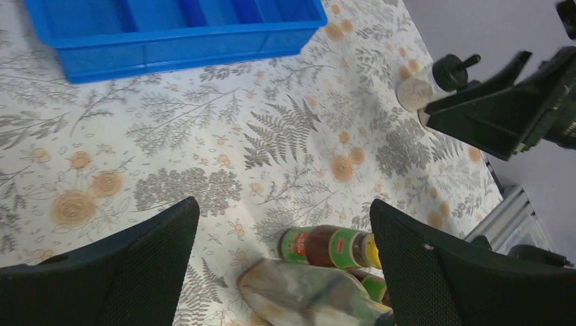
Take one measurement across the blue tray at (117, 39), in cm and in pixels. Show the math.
Actual size: about 33.2 cm
Edge pixels: (41, 41), (308, 41)
Size in pixels = 308 - 41 = 267 px
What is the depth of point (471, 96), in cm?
35.2
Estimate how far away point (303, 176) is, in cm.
44.9
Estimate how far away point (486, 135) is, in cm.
27.9
